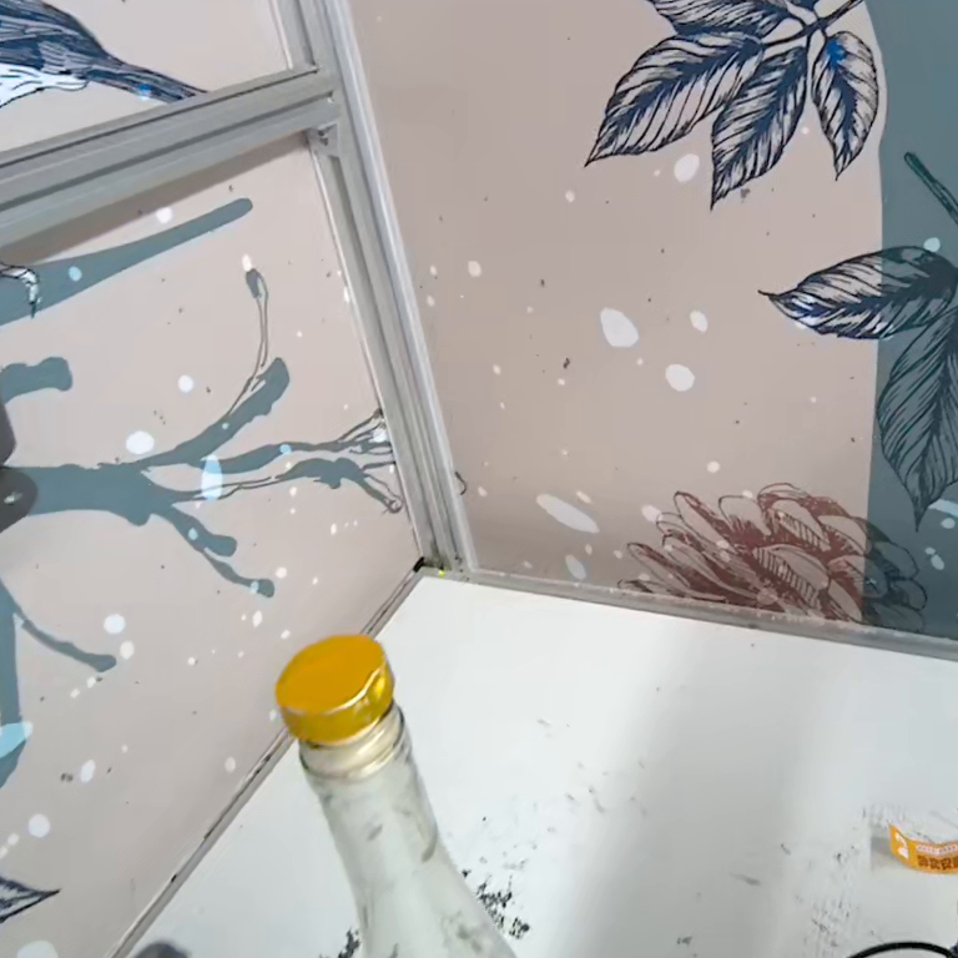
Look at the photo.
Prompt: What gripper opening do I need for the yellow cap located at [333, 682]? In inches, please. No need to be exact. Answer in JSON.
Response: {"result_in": 1}

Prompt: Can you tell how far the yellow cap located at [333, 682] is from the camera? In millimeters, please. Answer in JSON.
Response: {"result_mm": 220}

